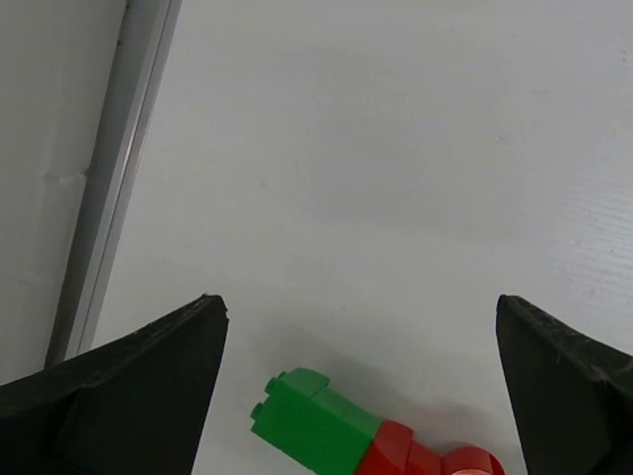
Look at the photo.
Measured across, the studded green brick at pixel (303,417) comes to 4.0 cm.
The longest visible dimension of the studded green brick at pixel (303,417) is 6.1 cm.
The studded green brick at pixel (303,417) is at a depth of 26.3 cm.
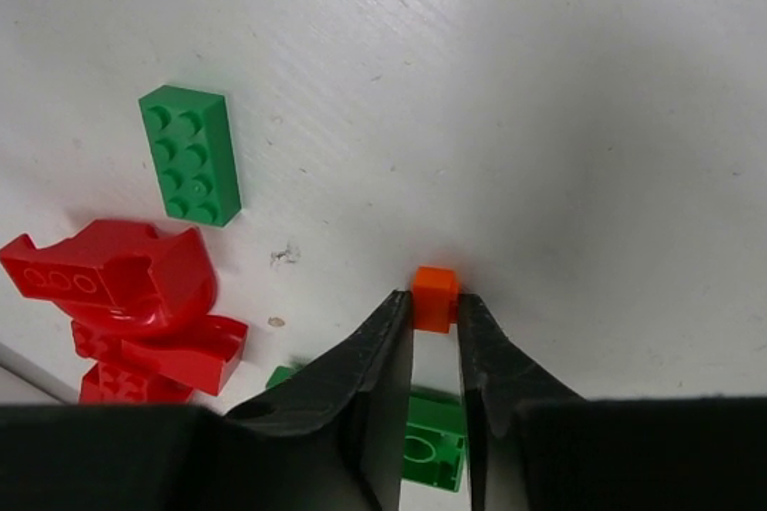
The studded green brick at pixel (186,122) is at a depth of 12.2 cm.
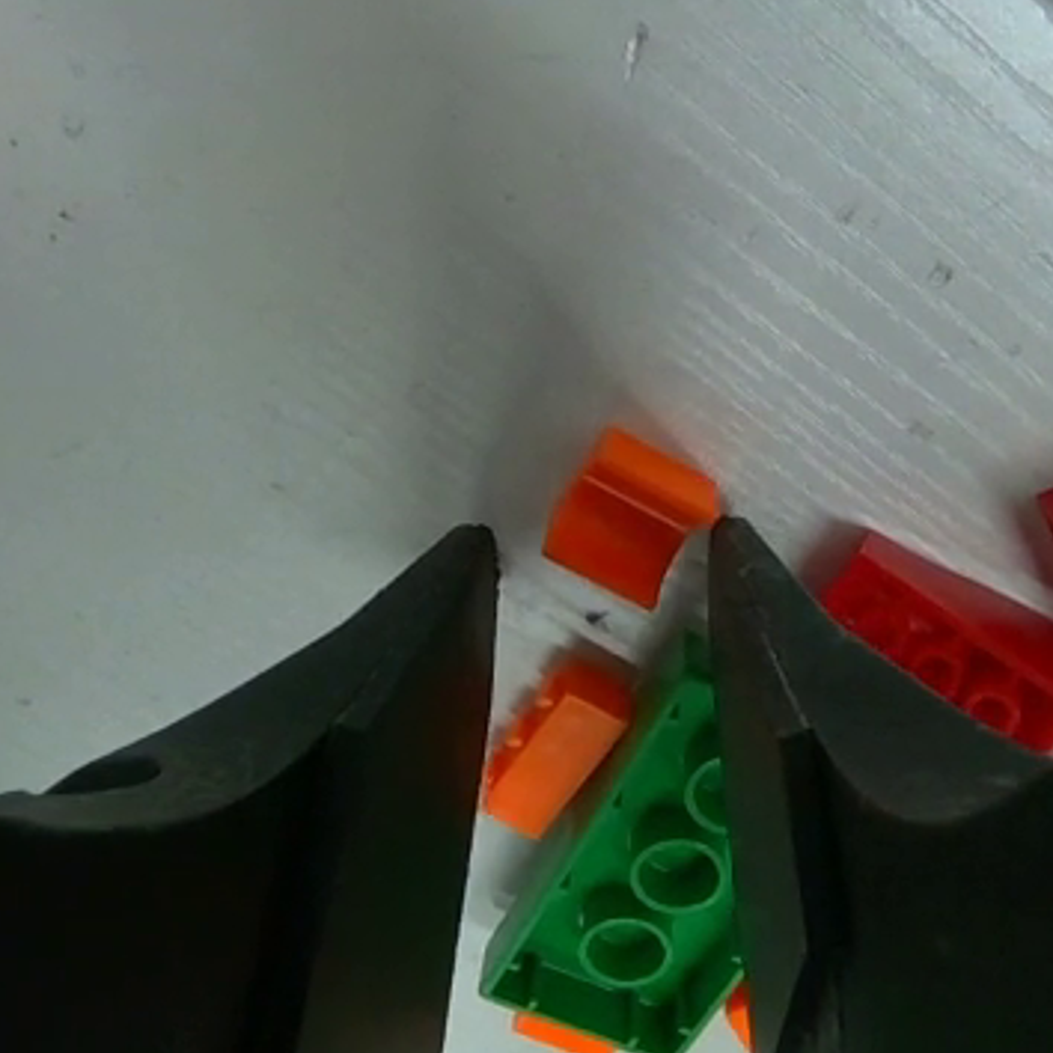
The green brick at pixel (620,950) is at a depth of 16.9 cm.
